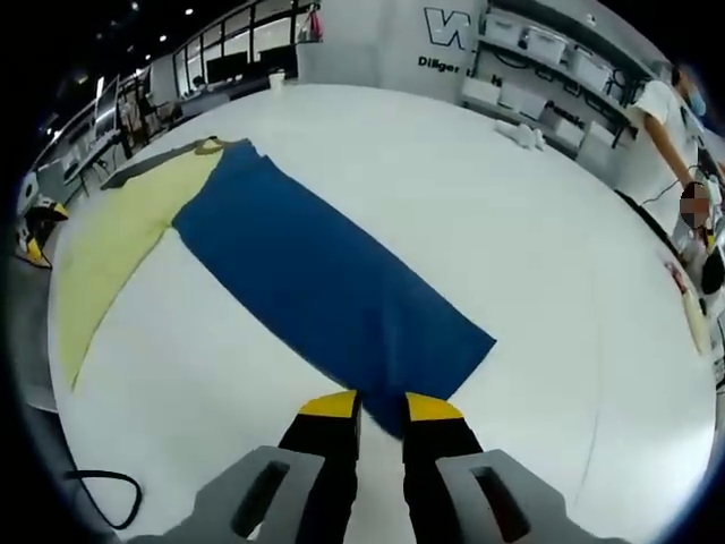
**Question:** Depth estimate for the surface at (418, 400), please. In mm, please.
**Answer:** Roughly 95 mm.

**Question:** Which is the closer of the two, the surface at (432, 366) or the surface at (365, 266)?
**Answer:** The surface at (432, 366).

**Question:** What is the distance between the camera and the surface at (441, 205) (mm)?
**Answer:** Roughly 232 mm.

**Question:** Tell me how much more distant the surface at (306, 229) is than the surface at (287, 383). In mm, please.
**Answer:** Roughly 69 mm.

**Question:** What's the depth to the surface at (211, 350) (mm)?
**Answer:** Roughly 126 mm.

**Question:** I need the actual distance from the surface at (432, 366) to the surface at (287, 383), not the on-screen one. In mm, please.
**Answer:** Roughly 85 mm.

